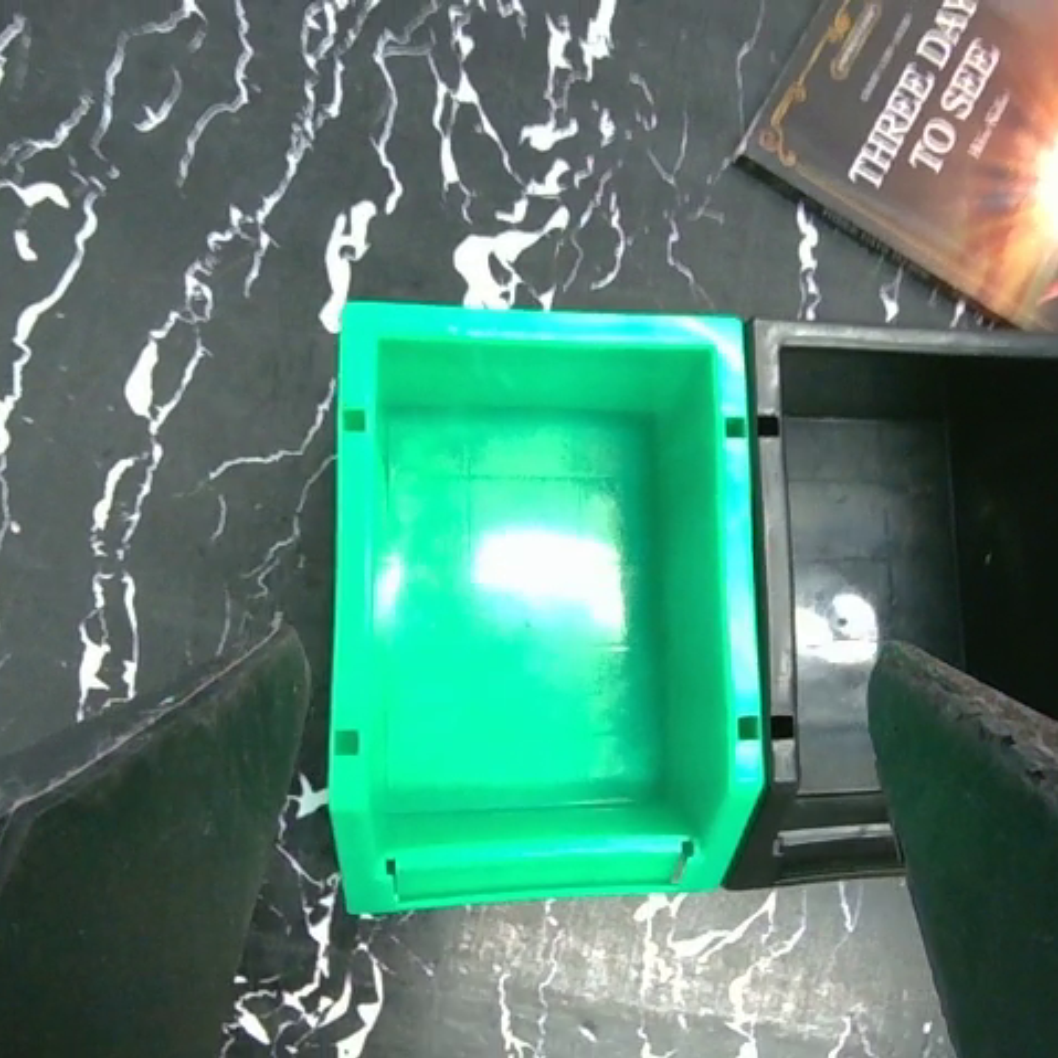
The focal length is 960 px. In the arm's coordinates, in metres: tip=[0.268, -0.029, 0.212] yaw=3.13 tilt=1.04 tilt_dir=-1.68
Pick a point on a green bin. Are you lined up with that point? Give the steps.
Green bin: at (544, 767)
Spot straight below the gripper: (492, 673)
Gap right in the image ≈ 0.019 m
Gap up in the image ≈ -0.034 m
Image right, in the arm's axes = (cos(yaw), sin(yaw)) = (cos(3.13), sin(3.13)) = (-1.000, 0.012)
Image up, in the arm's axes = (-sin(yaw), cos(yaw)) = (-0.012, -1.000)
Move = gap right × image right + gap up × image up = 0.019 × (-1.000, 0.012) + (-0.034) × (-0.012, -1.000) = (-0.019, 0.034) m
New position = tip + move = (0.268, -0.029) + (-0.019, 0.034) = (0.249, 0.005) m
Distance to move = √((-0.019)² + 0.034²) = 0.039 m
Lined up (within 0.02 m)? 0.039 ≥ 0.02, so no
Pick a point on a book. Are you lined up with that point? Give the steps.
Book: at (999, 131)
Spot straight below the gripper: (492, 673)
Gap right in the image ≈ 0.206 m
Gap up in the image ≈ 0.224 m
Image right, in the arm's axes = (cos(yaw), sin(yaw)) = (cos(3.13), sin(3.13)) = (-1.000, 0.012)
Image up, in the arm's axes = (-sin(yaw), cos(yaw)) = (-0.012, -1.000)
Move = gap right × image right + gap up × image up = 0.206 × (-1.000, 0.012) + 0.224 × (-0.012, -1.000) = (-0.209, -0.222) m
New position = tip + move = (0.268, -0.029) + (-0.209, -0.222) = (0.059, -0.251) m
Distance to move = √((-0.209)² + (-0.222)²) = 0.305 m
Lined up (within 0.02 m)? 0.305 ≥ 0.02, so no
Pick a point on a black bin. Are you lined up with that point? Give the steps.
Black bin: at (933, 531)
Spot straight below the gripper: (492, 673)
Gap right in the image ≈ 0.172 m
Gap up in the image ≈ 0.056 m
Image right, in the arm's axes = (cos(yaw), sin(yaw)) = (cos(3.13), sin(3.13)) = (-1.000, 0.012)
Image up, in the arm's axes = (-sin(yaw), cos(yaw)) = (-0.012, -1.000)
Move = gap right × image right + gap up × image up = 0.172 × (-1.000, 0.012) + 0.056 × (-0.012, -1.000) = (-0.173, -0.054) m
New position = tip + move = (0.268, -0.029) + (-0.173, -0.054) = (0.095, -0.083) m
Distance to move = √((-0.173)² + (-0.054)²) = 0.181 m
Lined up (within 0.02 m)? 0.181 ≥ 0.02, so no
